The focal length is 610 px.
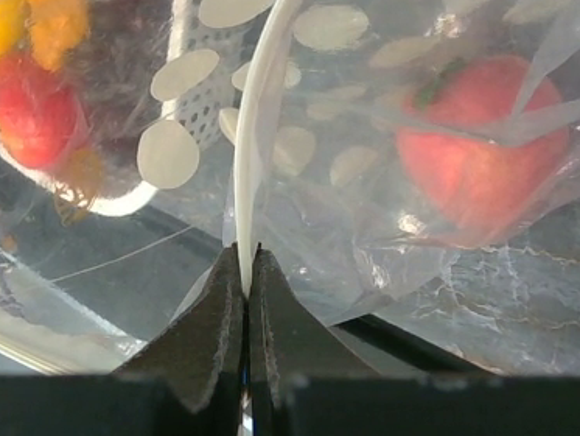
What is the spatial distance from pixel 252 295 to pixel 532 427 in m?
0.083

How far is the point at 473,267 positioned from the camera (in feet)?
1.109

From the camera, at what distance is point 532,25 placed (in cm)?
27.1

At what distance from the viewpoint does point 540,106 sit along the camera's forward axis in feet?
0.896

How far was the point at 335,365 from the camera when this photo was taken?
0.081m

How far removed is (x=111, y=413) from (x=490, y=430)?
0.020m

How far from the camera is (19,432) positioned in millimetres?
31

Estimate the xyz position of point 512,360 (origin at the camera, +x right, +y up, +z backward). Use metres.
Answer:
(0.120, -0.077, -0.342)

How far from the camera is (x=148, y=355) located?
84 millimetres

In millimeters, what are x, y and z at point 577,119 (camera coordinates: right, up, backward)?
(129, 45, -276)

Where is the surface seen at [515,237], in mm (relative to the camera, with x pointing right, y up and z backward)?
(116, -9, -320)

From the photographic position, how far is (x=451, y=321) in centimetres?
35.6

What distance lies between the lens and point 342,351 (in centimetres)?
8.7

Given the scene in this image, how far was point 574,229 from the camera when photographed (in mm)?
302

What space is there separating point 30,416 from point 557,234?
12.26 inches
